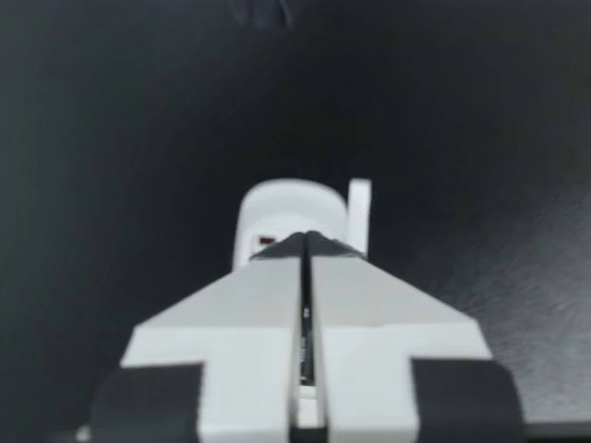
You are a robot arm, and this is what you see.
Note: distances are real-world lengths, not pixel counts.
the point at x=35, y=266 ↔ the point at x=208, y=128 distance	101 mm
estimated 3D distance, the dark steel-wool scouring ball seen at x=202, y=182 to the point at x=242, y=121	not found
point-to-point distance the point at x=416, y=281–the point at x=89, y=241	152 mm
